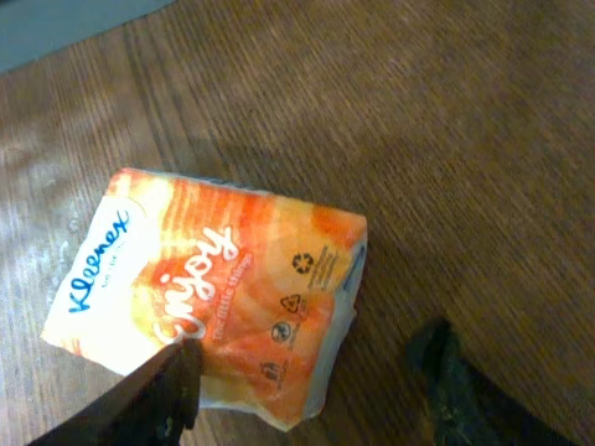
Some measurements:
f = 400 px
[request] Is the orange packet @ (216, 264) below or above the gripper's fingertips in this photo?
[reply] In the photo, the orange packet @ (216, 264) is above the gripper's fingertips.
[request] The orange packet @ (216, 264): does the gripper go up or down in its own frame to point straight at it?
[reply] Move up.
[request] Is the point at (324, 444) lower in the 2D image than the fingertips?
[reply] Yes.
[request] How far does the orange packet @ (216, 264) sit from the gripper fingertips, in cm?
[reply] The gap is 3cm.
